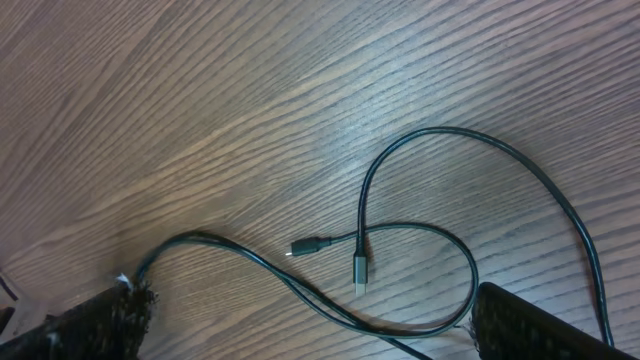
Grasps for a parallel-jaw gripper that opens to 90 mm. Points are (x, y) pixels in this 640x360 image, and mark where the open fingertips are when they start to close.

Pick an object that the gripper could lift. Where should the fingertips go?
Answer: [[339, 255], [385, 257]]

